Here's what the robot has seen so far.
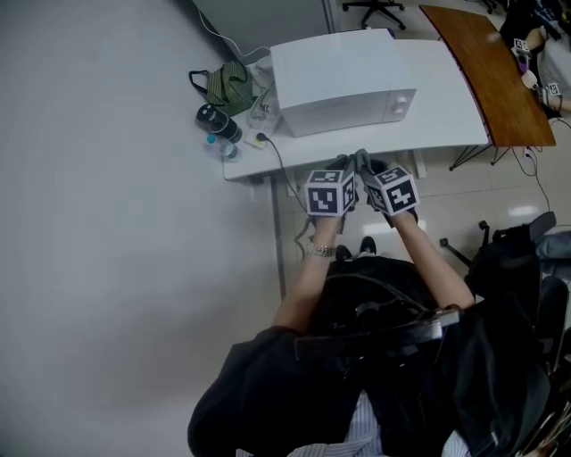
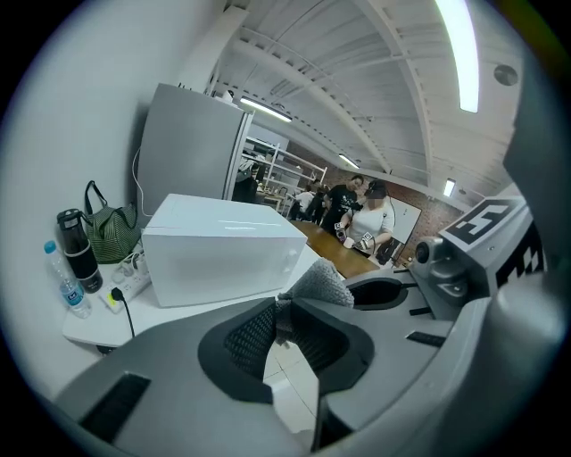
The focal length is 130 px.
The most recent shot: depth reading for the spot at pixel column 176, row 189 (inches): 23
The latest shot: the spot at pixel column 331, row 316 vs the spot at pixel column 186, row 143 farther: spot at pixel column 186, row 143
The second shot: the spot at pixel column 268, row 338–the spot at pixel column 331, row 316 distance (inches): 2
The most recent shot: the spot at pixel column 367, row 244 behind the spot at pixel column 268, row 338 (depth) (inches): 39
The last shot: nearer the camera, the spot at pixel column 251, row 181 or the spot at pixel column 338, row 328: spot at pixel column 338, row 328
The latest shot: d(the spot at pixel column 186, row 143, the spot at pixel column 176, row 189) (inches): 10
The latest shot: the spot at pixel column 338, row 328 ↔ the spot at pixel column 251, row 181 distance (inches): 70
